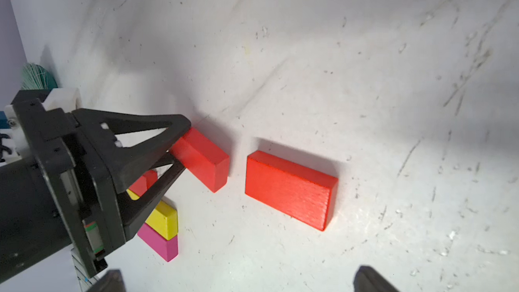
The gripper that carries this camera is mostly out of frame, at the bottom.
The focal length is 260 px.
[request] Is the orange-red block located on the left relative to the gripper in this image?
[1] No [2] Yes
[reply] 1
[request] What is the projected distance from the fingertips to the orange-red block along the approach direction?
[1] 0.101 m [2] 0.032 m [3] 0.069 m [4] 0.047 m
[reply] 3
